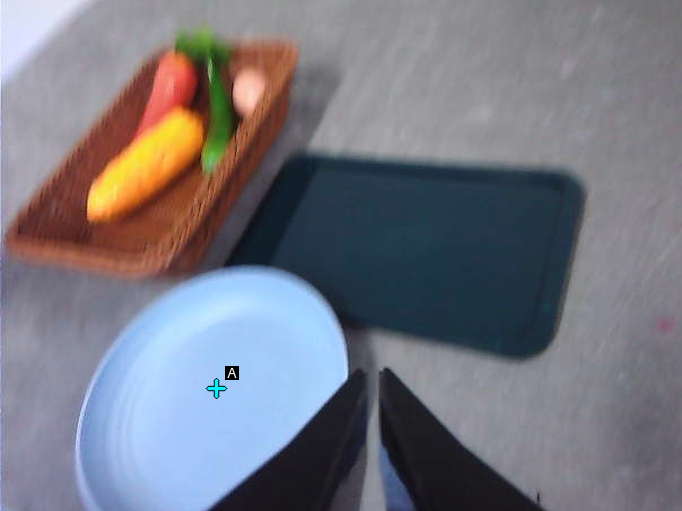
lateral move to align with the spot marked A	left by 112 mm
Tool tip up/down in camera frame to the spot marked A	down
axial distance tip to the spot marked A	208 mm
